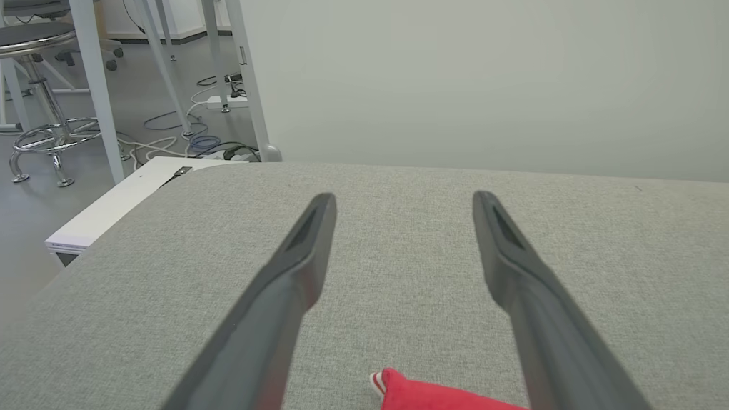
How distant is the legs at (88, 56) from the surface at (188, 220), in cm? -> approximately 82.1 cm
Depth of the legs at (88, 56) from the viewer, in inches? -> approximately 35.4 in
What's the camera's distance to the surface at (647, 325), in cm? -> approximately 25.3 cm
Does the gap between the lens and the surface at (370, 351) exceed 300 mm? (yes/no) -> no
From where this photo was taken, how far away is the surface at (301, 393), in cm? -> approximately 24.0 cm
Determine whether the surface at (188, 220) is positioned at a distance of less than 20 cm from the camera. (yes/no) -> no
